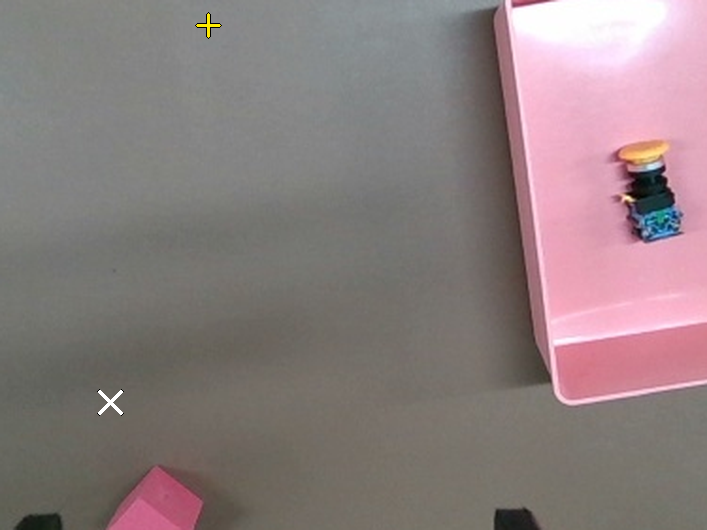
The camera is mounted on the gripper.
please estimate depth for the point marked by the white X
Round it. Roughly 68 cm.
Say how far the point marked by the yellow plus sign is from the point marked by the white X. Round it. Roughly 36 cm.
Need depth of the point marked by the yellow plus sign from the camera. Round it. Roughly 60 cm.
